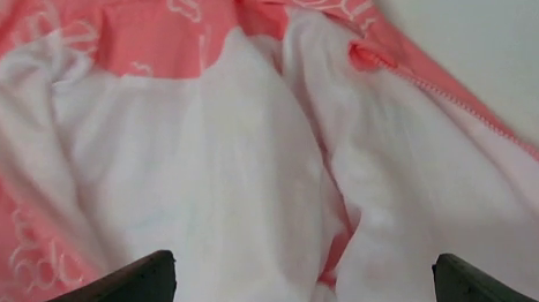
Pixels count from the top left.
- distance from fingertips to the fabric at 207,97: 225 mm
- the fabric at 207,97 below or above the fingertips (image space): above
